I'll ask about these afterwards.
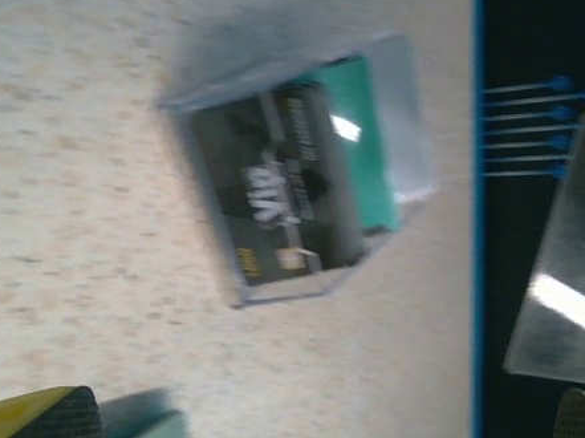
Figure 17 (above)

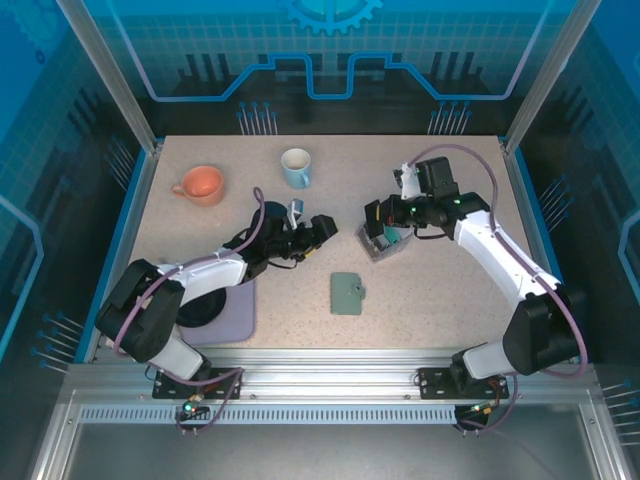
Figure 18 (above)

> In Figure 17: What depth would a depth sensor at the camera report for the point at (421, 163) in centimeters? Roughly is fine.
Maybe 29 centimetres.
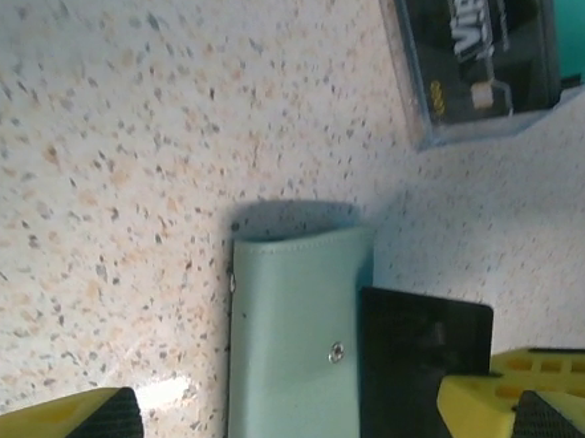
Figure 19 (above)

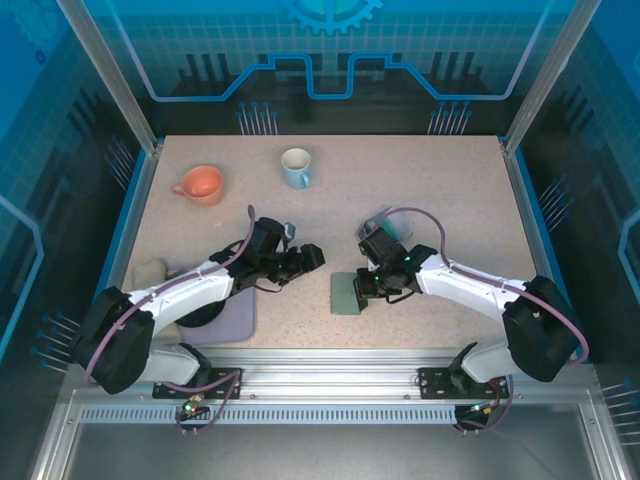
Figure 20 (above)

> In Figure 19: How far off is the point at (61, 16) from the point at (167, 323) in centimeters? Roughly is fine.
I'd say 10 centimetres.
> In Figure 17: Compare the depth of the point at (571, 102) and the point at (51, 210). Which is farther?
It would be the point at (571, 102).
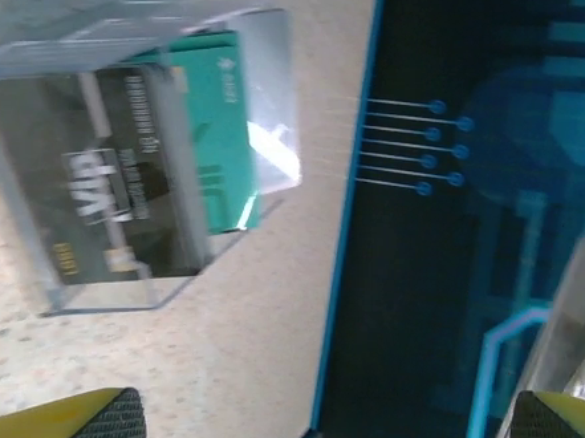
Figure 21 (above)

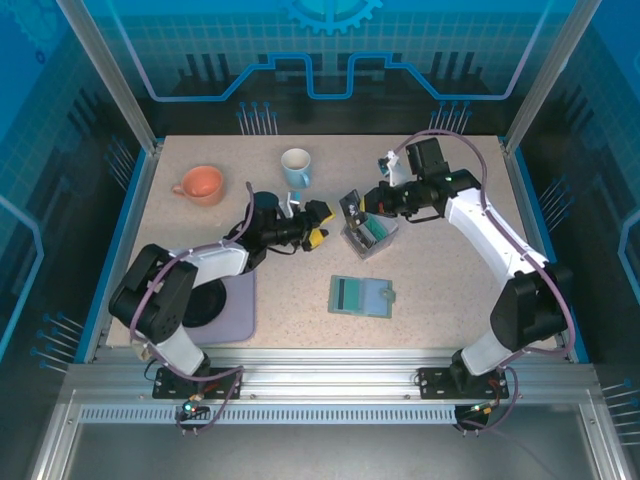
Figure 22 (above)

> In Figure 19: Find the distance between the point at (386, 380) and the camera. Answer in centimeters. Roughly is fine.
About 22 centimetres.
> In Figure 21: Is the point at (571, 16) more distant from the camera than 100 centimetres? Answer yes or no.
No
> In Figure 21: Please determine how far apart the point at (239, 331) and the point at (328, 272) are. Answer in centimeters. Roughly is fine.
Looks like 24 centimetres.
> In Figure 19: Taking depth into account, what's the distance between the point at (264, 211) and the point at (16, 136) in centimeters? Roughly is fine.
They're about 9 centimetres apart.
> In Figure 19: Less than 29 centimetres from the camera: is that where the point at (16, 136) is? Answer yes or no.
Yes
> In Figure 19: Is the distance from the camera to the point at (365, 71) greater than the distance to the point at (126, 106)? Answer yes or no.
Yes
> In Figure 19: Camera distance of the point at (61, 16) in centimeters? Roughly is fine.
Depth: 15 centimetres.
